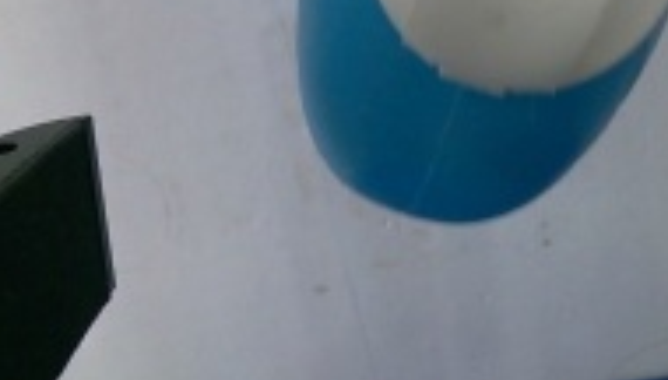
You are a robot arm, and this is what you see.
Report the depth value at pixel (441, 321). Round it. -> Looks like 30 centimetres.
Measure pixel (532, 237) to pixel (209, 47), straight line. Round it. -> approx 14 centimetres
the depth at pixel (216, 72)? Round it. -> Roughly 28 centimetres from the viewpoint.
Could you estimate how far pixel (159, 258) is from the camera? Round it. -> Approximately 30 centimetres.
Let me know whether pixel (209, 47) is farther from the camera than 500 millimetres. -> no
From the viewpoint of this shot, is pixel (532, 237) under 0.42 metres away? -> yes
